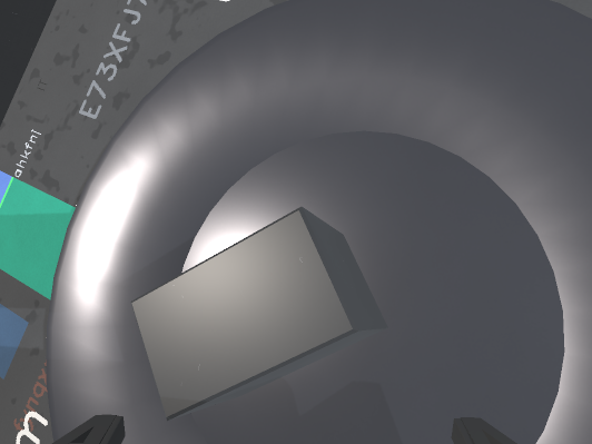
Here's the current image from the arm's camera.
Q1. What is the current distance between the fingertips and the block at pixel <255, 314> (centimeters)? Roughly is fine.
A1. 3 cm

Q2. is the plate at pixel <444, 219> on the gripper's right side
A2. Yep

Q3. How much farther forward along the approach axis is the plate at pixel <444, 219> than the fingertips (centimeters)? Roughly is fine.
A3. 5 cm

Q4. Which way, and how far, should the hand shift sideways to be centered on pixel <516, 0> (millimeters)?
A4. Right: 67 mm

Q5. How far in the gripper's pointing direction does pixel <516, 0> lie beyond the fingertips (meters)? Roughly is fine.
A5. 0.06 m

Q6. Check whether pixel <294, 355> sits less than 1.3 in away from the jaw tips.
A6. Yep

